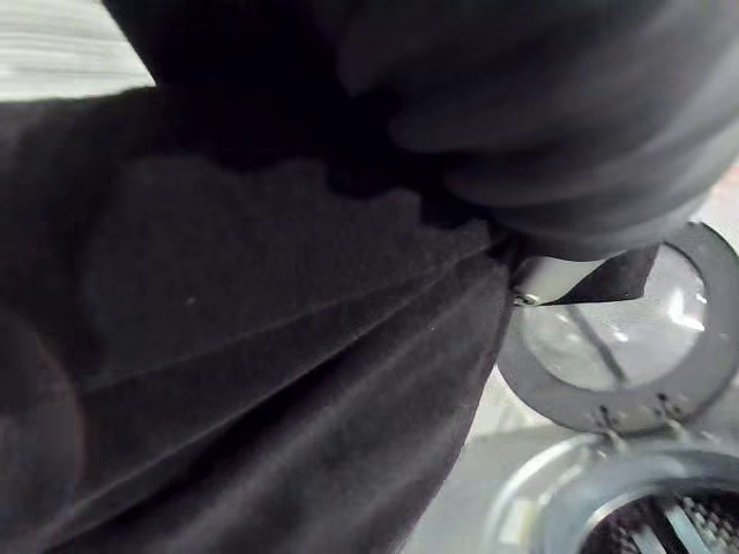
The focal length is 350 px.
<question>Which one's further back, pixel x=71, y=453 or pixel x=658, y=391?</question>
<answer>pixel x=658, y=391</answer>
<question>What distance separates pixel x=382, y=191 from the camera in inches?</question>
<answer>2.6</answer>
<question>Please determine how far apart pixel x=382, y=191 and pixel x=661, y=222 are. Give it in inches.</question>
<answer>2.2</answer>
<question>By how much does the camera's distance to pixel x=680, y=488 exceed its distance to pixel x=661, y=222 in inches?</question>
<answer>17.6</answer>
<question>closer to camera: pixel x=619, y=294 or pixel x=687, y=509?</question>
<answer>pixel x=619, y=294</answer>
